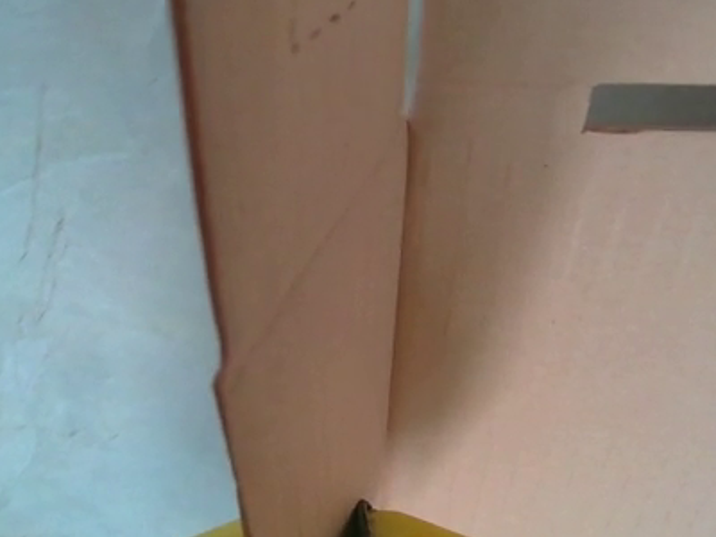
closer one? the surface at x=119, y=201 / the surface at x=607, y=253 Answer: the surface at x=607, y=253
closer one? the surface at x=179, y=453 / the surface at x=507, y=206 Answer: the surface at x=507, y=206
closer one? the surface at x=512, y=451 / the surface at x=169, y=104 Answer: the surface at x=169, y=104
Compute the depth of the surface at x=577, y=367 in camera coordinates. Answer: 123 millimetres
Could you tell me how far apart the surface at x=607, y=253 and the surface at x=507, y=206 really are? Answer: 17 millimetres
